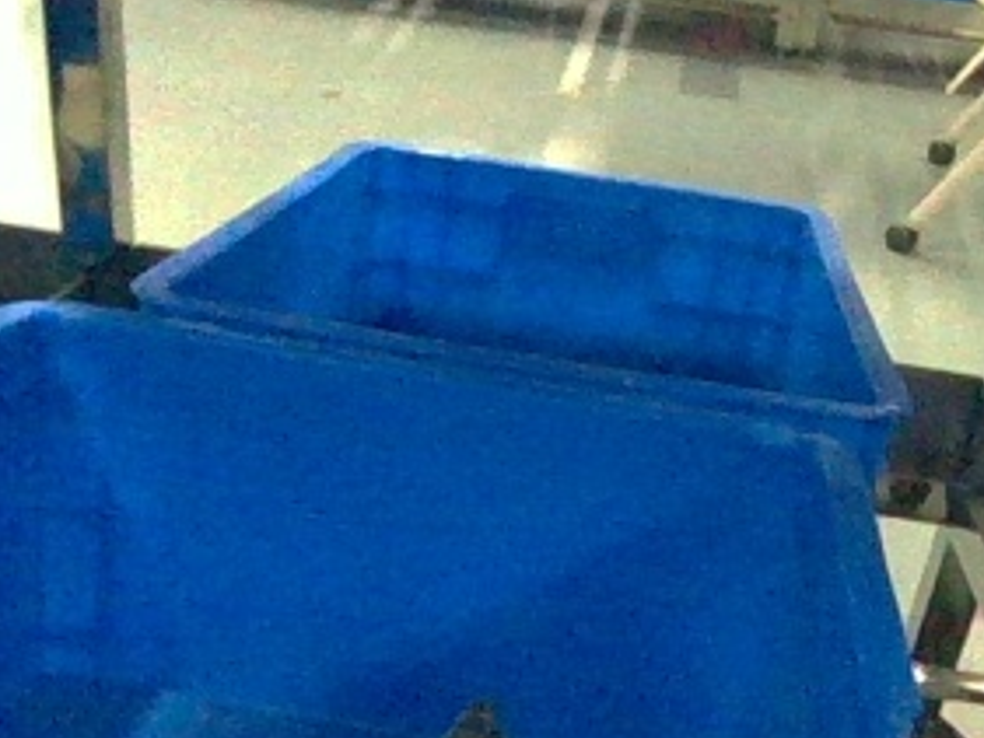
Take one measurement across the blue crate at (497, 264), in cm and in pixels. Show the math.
Physical span ~ 34.2 cm
Edge pixels: (255, 209), (884, 352)
Apparent span = sqrt((884 - 255)**2 + (352 - 209)**2) = 645 px
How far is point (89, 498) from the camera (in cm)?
55.7
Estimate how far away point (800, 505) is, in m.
0.518
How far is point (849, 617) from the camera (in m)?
0.402
